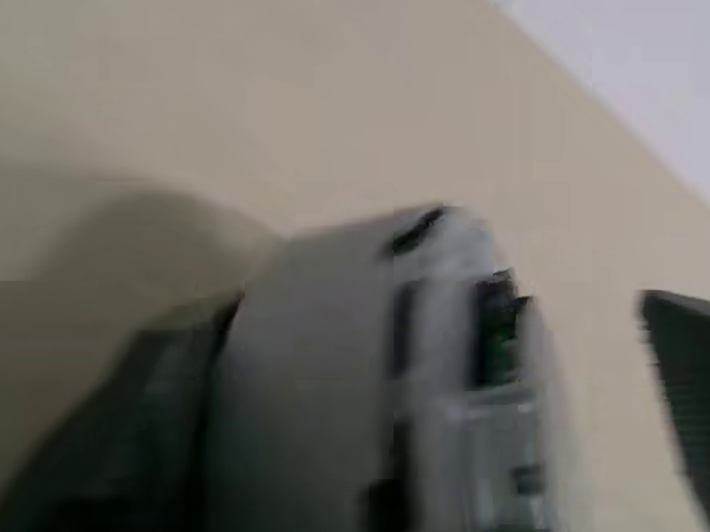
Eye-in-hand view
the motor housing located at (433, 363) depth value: 7 centimeters
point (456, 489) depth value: 7 centimeters
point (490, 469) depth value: 7 centimeters
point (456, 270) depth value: 9 centimeters
